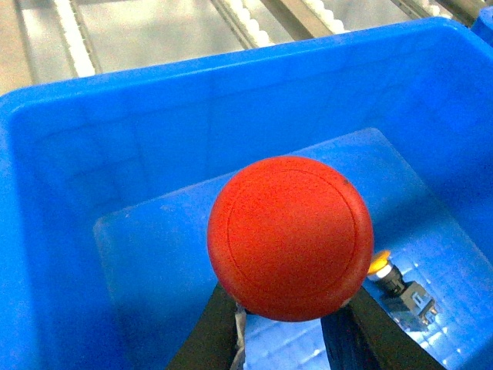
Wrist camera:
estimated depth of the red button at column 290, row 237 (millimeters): 66
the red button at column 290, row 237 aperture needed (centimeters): 3.6
